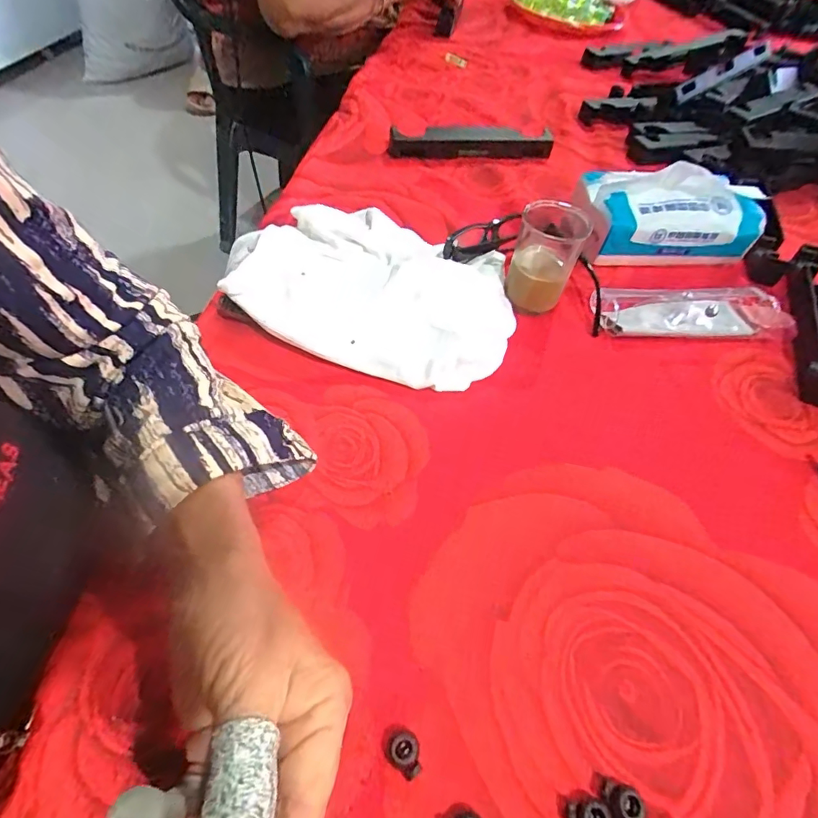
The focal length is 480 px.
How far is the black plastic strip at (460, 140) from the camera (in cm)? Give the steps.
Endpoints: (389, 142), (553, 142)
Actual size ≈ 20.0 cm
Size in pixels = 553 - 389 = 164 px
Depth = focal length × actual size / size in pixels = 480 × 20.0 / 164 = 58.5 cm
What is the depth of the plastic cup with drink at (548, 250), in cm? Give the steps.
Endpoints: (561, 201), (532, 315)
Actual size ≈ 9.8 cm
Size in pixels = √((561 - 532)² + (315 - 201)²) = 118 px
Depth = focal length × actual size / size in pixels = 480 × 9.8 / 118 = 39.9 cm
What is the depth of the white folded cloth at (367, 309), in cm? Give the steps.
Endpoints: (233, 244), (507, 349)
Actual size ≈ 24.8 cm
Size in pixels = √((507 - 233)² + (349 - 244)²) = 293 px
Depth = focal length × actual size / size in pixels = 480 × 24.8 / 293 = 40.6 cm
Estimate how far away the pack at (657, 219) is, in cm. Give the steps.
Endpoints: (572, 200), (766, 200)
Actual size ≈ 18.8 cm
Size in pixels = 766 - 572 = 194 px
Depth = focal length × actual size / size in pixels = 480 × 18.8 / 194 = 46.5 cm
